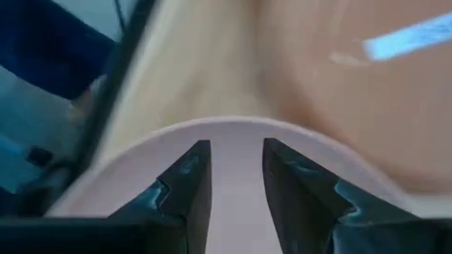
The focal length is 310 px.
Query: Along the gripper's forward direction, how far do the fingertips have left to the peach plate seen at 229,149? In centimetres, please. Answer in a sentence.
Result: The forward distance from the fingertips along the tool axis to the peach plate seen at 229,149 is 7.3cm.
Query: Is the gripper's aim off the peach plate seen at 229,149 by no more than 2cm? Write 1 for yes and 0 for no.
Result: 0
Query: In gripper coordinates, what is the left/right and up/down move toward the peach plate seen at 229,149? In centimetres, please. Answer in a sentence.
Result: To center the peach plate seen at 229,149 on the tool axis, the gripper moves 0.5cm right and 3.7cm down.
